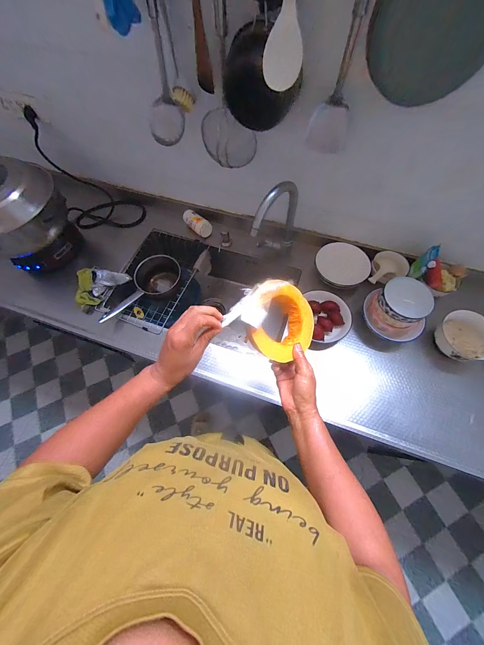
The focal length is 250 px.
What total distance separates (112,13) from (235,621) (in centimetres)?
84.7

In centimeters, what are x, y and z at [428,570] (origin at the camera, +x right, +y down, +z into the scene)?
(82.4, 109.5, 108.9)

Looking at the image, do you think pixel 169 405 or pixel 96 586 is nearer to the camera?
pixel 96 586

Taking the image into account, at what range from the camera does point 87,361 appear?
1585 mm

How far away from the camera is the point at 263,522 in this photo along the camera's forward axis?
0.822ft

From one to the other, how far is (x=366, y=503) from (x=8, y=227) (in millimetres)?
1059

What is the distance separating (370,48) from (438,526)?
1.754 m

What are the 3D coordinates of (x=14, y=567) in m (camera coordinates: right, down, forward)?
(-0.165, 0.178, 0.179)

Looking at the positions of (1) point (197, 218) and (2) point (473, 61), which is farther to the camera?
(1) point (197, 218)

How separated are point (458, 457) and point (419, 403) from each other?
0.491 feet

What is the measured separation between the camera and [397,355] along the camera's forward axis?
73.9 cm

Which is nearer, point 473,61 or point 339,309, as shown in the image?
point 473,61

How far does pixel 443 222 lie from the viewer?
2.375 ft

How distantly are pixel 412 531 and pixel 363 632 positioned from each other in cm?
136.5

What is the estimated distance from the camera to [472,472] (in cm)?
62.2

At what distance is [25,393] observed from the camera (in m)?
1.578

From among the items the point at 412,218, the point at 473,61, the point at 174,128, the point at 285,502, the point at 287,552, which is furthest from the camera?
the point at 412,218

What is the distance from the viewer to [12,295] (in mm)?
1041

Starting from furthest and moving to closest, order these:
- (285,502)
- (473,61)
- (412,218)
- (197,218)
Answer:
(197,218)
(412,218)
(473,61)
(285,502)

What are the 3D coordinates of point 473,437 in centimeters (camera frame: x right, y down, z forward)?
(60.7, 30.3, 64.9)

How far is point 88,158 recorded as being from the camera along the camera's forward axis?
0.945 m

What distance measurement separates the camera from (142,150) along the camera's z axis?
934 mm

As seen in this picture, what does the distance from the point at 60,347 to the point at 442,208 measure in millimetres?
2089
